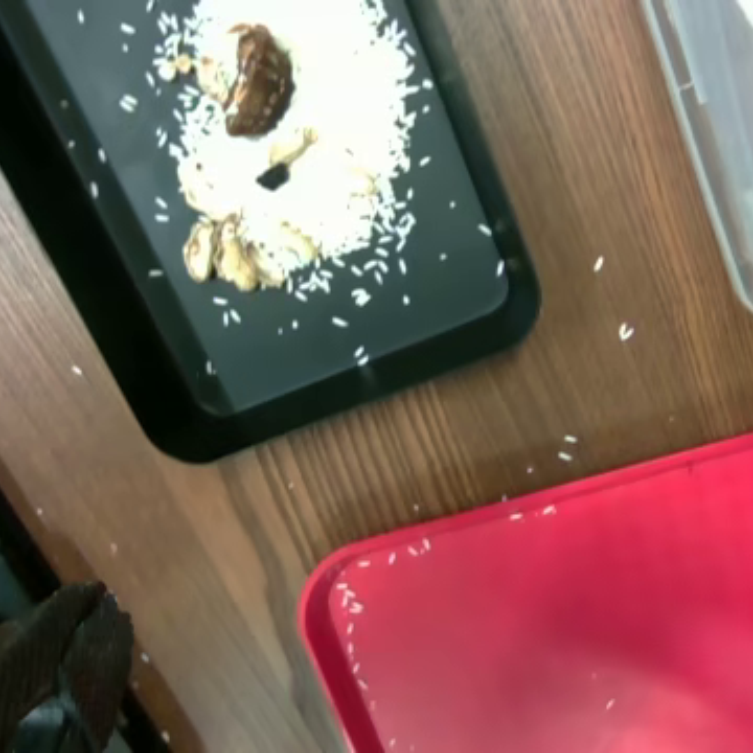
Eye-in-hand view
> Give the along-axis distance from the fingertip plane to the red tray near 546,624.
Approx. 206 mm.
> Give the along-axis distance from the fingertip plane to the black tray near 226,385.
Approx. 230 mm.
> With respect to the gripper, is the black tray near 226,385 located on the left or on the right?
Left, as far as I can tell.
> Whether the red tray near 546,624 is to the gripper's right. Return a boolean.
True
> Is it an upward or downward move in the gripper's image to point at the red tray near 546,624?
Go down.
